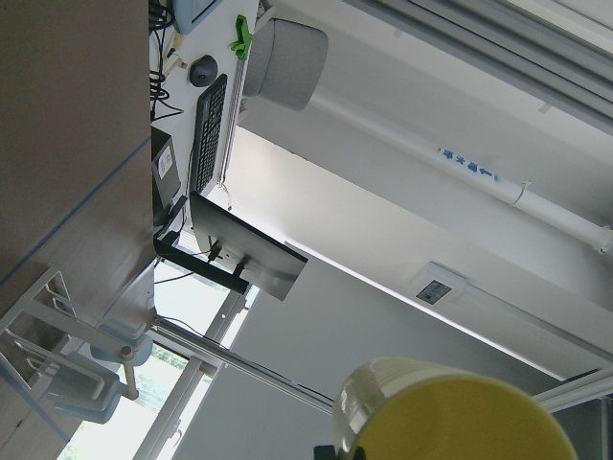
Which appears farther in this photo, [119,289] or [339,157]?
[339,157]

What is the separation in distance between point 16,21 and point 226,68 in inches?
35.39

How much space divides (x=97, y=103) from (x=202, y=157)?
0.79 meters

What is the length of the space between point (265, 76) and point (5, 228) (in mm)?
1785

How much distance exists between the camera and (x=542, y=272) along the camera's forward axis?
2399 mm

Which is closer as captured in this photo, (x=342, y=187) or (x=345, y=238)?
(x=342, y=187)

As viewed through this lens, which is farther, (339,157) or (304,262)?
(339,157)

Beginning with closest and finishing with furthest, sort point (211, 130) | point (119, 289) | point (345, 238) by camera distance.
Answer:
point (119, 289) < point (211, 130) < point (345, 238)

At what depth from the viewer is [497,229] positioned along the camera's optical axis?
246.7cm

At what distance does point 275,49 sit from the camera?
2.03 meters

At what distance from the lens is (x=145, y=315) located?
4.191 feet

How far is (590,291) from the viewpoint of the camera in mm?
2416

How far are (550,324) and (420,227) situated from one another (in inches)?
40.46

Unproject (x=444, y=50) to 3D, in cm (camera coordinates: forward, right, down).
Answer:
(46.1, 14.3, -18.9)

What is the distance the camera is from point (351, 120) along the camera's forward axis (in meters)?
2.50

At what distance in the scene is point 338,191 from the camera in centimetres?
247.8

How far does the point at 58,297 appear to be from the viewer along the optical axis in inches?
27.02

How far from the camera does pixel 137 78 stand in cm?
64.3

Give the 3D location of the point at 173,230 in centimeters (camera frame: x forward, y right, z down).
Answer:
(148.2, -44.3, -0.7)

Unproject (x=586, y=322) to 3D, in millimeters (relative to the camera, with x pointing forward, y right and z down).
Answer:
(2520, 1588, 511)

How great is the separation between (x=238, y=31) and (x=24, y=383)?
3.163ft

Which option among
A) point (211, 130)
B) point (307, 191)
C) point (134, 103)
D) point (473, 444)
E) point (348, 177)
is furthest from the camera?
point (307, 191)

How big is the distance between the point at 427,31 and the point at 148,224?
2.356 ft
